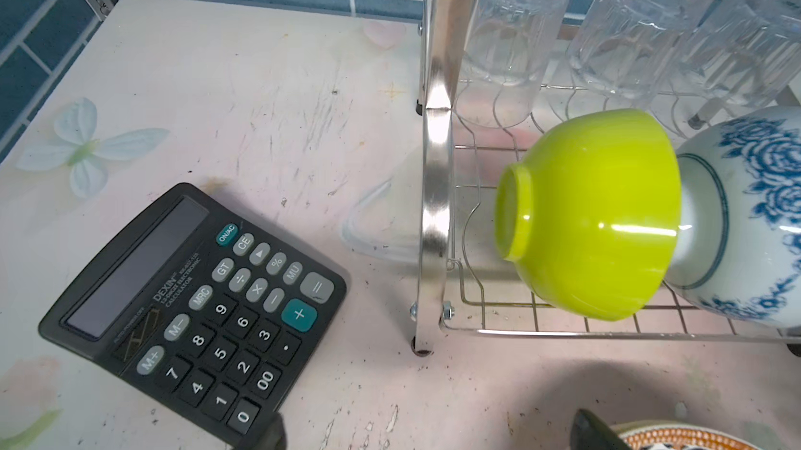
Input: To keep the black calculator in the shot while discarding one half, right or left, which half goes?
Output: Right
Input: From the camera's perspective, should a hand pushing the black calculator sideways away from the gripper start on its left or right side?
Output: Right
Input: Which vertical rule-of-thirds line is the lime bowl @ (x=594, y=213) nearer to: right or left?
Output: Right
